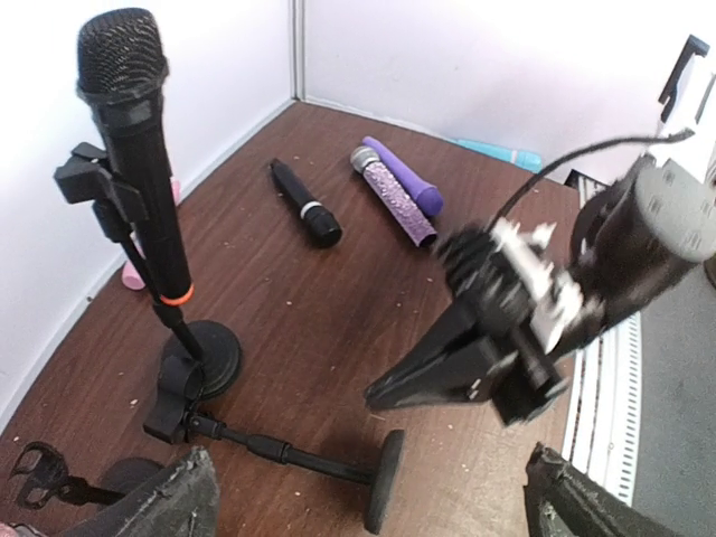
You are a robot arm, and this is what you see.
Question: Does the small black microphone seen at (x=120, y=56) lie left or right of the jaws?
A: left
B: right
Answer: A

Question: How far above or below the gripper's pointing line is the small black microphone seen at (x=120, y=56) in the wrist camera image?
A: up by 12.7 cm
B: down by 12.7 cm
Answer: A

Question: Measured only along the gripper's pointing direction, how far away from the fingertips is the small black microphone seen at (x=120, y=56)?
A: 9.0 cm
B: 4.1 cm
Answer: A

